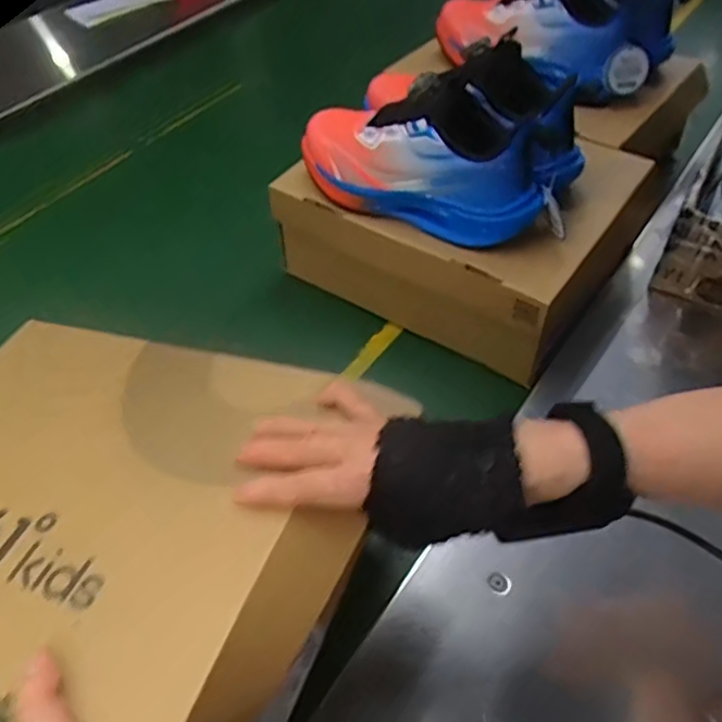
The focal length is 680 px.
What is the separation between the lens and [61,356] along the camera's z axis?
51.2cm

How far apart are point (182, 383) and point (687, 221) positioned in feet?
1.484

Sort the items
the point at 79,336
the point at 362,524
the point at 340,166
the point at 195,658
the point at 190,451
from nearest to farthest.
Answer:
the point at 195,658 < the point at 362,524 < the point at 190,451 < the point at 79,336 < the point at 340,166

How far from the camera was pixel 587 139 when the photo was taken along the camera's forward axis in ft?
2.243

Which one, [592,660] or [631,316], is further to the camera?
[631,316]

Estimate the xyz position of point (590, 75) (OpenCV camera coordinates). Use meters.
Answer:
(0.228, -0.283, 0.678)

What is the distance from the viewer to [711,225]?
59.2cm

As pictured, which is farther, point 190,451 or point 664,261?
point 664,261

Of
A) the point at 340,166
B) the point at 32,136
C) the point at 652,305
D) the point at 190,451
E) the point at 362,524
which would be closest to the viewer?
the point at 362,524

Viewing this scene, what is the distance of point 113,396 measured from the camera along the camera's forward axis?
466 mm

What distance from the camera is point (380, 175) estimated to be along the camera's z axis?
0.589 m

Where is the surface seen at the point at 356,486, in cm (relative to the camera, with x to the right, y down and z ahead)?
(-0.2, 6.3, 34.5)

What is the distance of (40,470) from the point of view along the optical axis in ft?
1.407

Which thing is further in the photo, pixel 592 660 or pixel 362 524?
pixel 592 660

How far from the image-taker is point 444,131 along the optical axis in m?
0.546

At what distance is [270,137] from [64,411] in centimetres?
70.1

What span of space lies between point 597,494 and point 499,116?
336 mm

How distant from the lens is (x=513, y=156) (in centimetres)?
53.6

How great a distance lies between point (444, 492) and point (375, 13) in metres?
1.006

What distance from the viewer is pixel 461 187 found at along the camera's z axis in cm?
56.4

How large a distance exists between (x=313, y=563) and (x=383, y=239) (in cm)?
33.9

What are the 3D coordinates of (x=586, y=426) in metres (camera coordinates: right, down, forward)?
(0.121, 0.035, 0.365)

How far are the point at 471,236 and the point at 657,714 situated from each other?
0.432m
